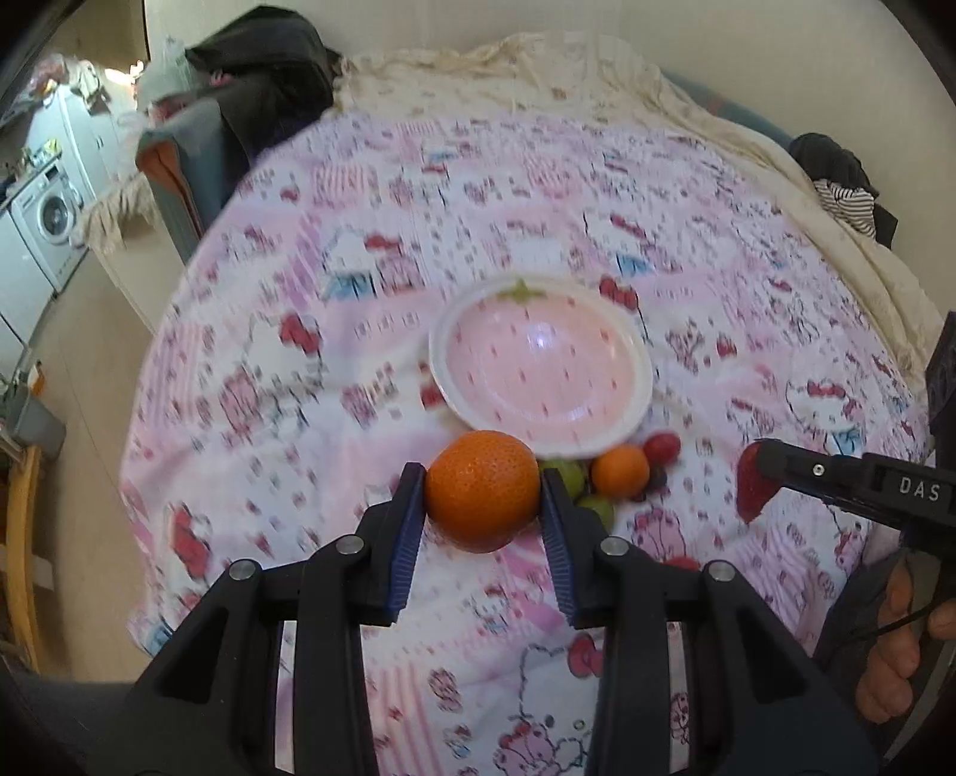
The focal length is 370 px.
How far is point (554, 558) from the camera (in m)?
0.088
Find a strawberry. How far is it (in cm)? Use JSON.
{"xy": [754, 489], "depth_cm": 14.8}
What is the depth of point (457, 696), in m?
0.148
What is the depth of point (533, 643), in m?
0.175
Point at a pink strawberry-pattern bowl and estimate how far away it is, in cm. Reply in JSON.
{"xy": [536, 359], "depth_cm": 33.6}
